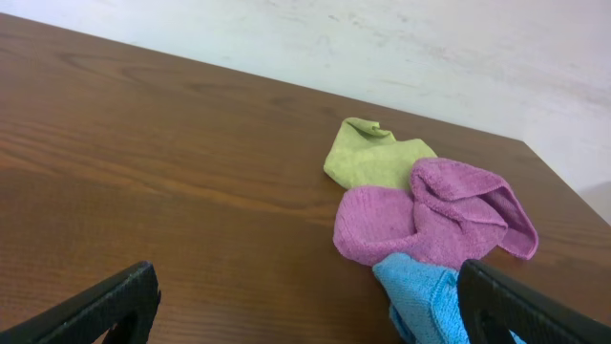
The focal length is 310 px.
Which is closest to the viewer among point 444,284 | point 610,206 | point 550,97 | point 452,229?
point 444,284

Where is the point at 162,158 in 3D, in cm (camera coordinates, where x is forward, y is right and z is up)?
(35.0, -15.9, 1.4)

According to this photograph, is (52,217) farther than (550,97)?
No

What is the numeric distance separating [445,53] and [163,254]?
22.44 inches

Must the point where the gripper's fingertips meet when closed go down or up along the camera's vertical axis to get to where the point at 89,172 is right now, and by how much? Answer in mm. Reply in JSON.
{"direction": "up", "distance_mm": 33}

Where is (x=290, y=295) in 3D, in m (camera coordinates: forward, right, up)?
(0.260, -0.010, -0.105)

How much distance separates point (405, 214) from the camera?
341 millimetres

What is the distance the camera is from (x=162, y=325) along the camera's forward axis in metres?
0.218

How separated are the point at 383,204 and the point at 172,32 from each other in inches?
19.12

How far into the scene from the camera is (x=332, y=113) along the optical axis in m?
0.545

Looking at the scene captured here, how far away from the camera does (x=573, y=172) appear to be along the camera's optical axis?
717mm

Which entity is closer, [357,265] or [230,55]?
[357,265]

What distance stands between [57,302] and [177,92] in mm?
330

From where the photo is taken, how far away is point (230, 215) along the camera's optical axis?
1.021 ft

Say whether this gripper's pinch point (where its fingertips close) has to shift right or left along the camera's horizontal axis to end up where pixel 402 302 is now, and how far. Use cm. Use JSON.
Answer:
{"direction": "right", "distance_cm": 7.6}

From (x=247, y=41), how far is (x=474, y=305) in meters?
0.572

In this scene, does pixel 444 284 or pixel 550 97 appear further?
pixel 550 97

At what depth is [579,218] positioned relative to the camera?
1.571 feet

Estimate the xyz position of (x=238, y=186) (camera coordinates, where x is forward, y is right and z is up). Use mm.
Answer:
(345, -72, -18)

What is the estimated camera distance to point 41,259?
0.763ft

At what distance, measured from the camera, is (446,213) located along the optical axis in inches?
12.89

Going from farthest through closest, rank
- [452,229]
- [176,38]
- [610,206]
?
[610,206] > [176,38] > [452,229]

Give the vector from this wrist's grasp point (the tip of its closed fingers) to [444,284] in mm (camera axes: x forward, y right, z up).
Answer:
(123, 100, -45)

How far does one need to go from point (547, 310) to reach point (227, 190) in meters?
0.303

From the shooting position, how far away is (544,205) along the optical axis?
48.1cm

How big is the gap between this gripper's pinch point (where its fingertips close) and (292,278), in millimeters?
189

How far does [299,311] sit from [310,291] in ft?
0.071
